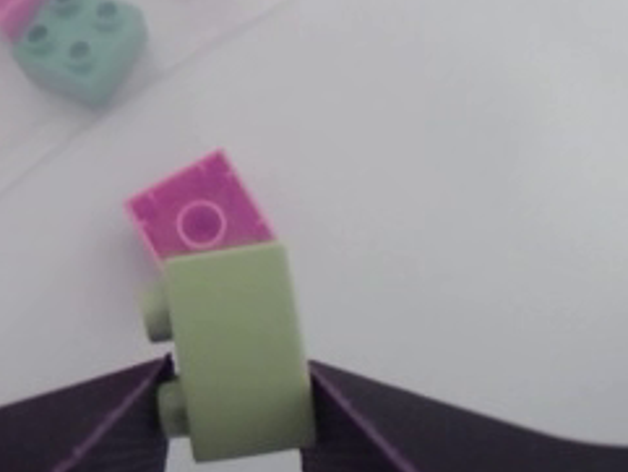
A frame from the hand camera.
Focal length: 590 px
**Identify whichever of the spot at (535, 29) and the spot at (3, 136) lies farther from the camera. Answer in JSON.**
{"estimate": "spot at (535, 29)"}

**Does the spot at (11, 14) fall at a range of less than 40 centimeters from the camera? Answer in JSON.**
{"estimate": true}

**i need the depth for the spot at (152, 139)
(in centimeters) Roughly is fine. Answer in JSON.**
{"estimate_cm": 18}

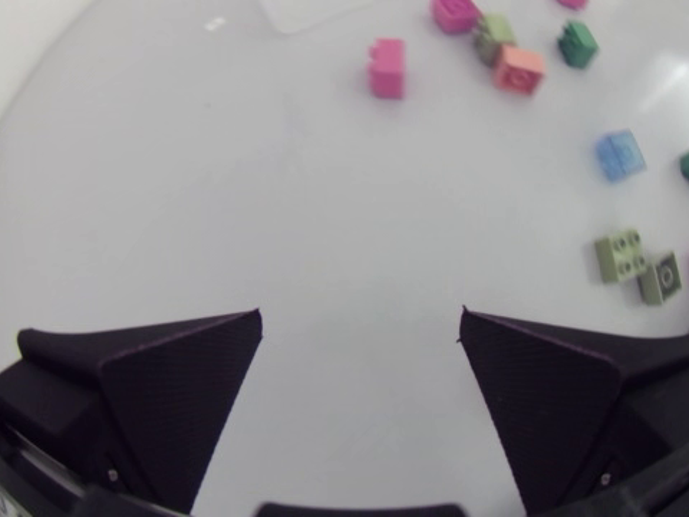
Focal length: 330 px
**Identify whichever of the spot at (472, 448) and the spot at (194, 335) lies farther from the camera. Answer in JSON.**
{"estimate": "spot at (472, 448)"}

**Does the spot at (572, 180) fall at a range of less than 9.2 centimeters from the camera? Answer in JSON.**
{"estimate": false}

**i need the depth for the spot at (251, 254)
(in centimeters) Roughly is fine. Answer in JSON.**
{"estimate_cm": 21}

